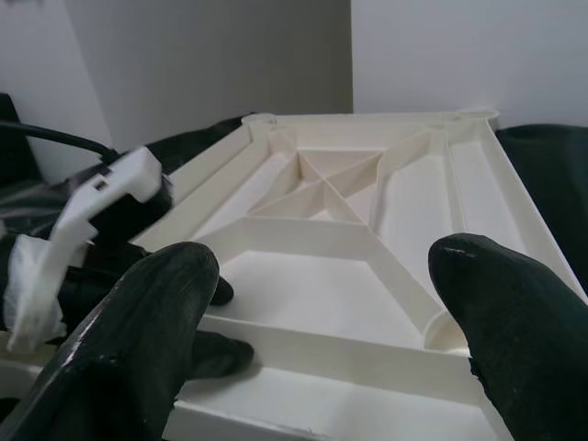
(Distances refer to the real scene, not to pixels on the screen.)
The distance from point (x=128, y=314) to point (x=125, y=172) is 0.13 meters.
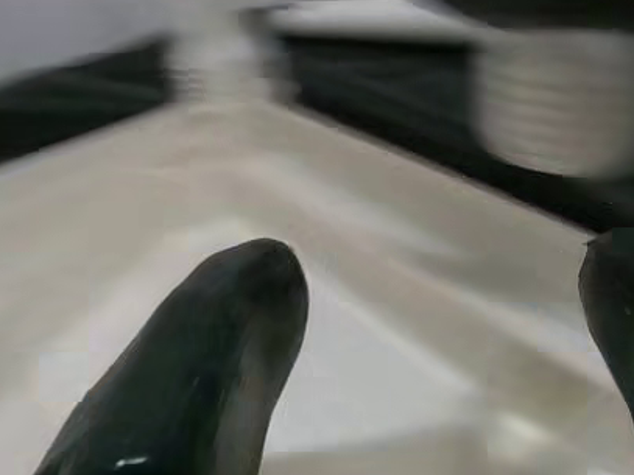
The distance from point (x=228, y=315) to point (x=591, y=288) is 0.06 meters.
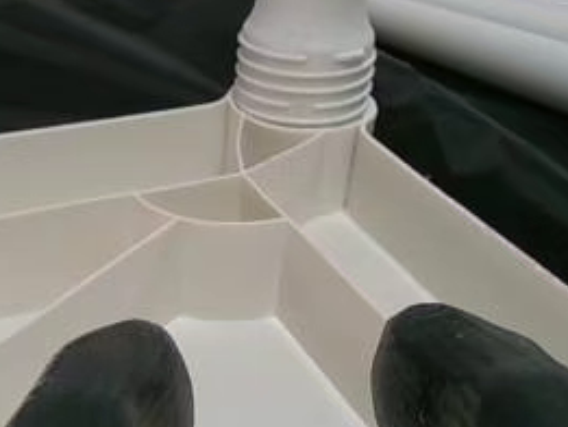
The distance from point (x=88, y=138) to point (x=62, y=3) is 0.24 meters.
